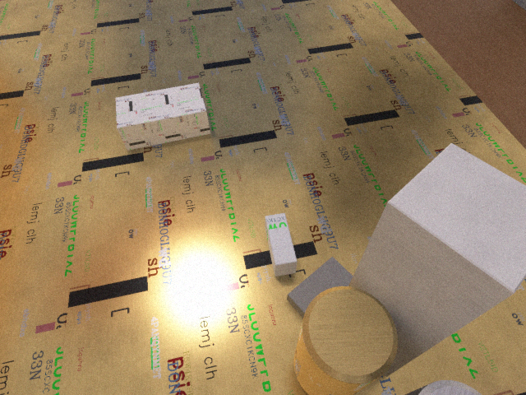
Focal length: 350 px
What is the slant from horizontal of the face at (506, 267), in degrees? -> 0°
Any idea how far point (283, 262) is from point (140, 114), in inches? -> 12 inches
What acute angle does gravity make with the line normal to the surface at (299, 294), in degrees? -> 0°
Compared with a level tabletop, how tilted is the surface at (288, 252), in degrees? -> 0°
